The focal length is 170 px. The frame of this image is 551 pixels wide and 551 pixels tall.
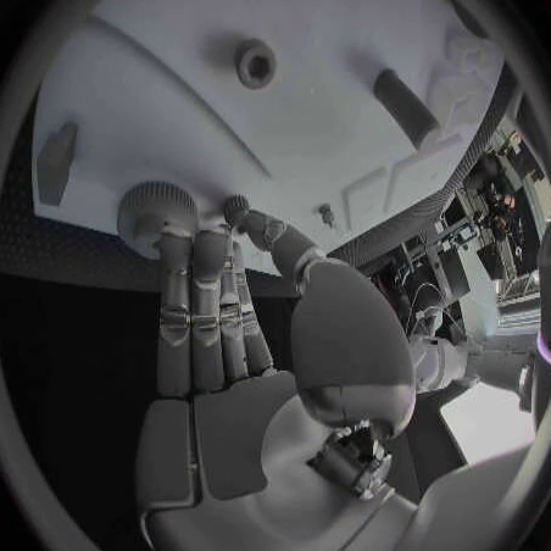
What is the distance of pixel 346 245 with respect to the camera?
13.03 inches

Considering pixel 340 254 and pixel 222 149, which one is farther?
pixel 340 254

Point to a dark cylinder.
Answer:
[402,95]

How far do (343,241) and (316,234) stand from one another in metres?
0.10

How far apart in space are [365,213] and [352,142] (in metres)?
0.13

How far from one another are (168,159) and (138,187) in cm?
2.6

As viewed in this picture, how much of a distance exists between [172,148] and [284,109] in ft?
0.20

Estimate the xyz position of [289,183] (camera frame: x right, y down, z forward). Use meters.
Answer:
(0.011, -0.059, 0.124)

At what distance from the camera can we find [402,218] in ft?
0.98

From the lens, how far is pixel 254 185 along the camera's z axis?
0.12 meters

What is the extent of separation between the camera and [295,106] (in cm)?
6.5

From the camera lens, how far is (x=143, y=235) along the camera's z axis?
81 millimetres

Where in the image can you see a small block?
(56, 163)

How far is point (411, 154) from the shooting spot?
0.12 m

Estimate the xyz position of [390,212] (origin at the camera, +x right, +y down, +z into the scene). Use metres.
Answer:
(0.200, -0.088, 0.236)

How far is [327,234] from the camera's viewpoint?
0.24 metres

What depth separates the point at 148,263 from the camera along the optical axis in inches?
5.72

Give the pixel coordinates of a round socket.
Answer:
(257, 62)

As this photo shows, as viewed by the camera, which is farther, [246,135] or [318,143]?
[318,143]

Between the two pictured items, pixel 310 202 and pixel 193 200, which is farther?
pixel 310 202
